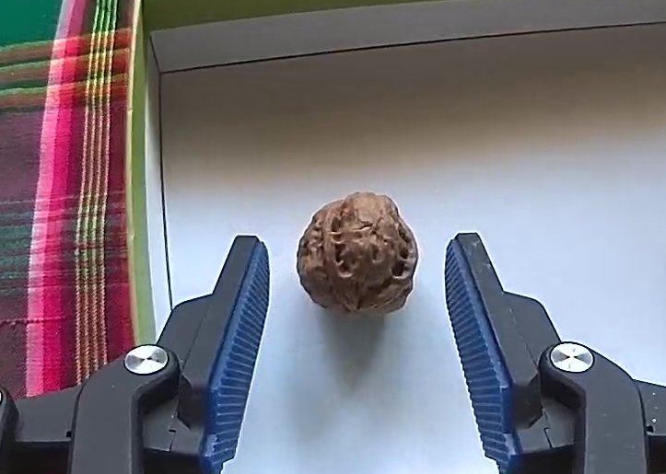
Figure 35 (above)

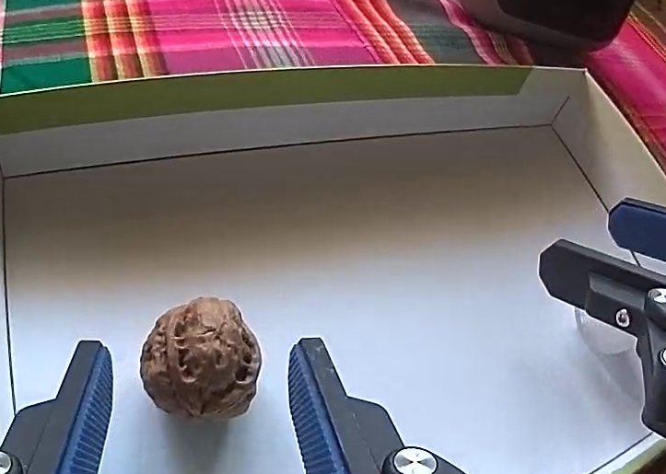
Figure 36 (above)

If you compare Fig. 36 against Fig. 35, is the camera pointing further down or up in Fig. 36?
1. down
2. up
2.
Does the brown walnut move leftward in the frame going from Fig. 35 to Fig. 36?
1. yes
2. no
1.
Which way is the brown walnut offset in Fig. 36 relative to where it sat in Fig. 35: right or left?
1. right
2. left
2.
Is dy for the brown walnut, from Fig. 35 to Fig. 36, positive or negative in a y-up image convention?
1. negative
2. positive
1.
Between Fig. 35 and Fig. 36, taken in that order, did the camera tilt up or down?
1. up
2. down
1.
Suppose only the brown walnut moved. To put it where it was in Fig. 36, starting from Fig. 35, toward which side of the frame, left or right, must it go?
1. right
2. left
2.
